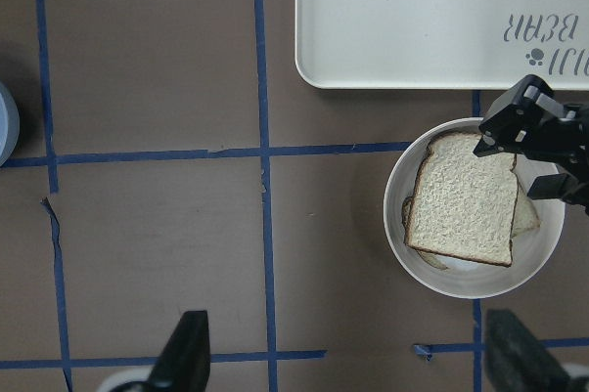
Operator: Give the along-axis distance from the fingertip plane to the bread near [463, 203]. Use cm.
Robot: ~32.0 cm
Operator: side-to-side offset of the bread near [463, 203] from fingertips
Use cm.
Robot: 14.9 cm to the right
